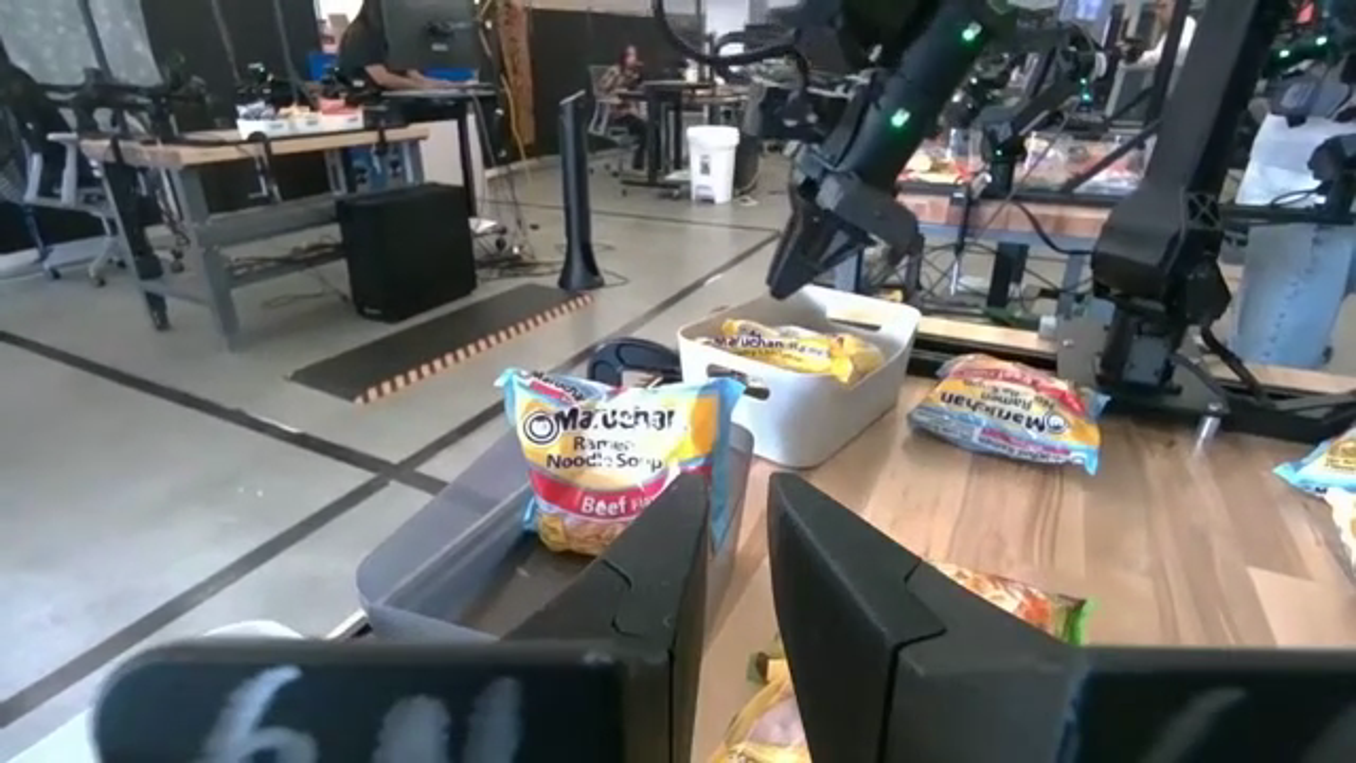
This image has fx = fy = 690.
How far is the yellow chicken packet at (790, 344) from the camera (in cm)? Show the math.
Actual size ≈ 12.8 cm
Endpoints: (722, 329), (881, 366)
Size in pixels = √((881 − 722)² + (366 − 329)²) = 163 px
Depth = focal length × actual size / size in pixels = 690 × 12.8 / 163 = 54.2 cm
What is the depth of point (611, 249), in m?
4.669
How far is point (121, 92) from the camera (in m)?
2.852
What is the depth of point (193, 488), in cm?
205.1
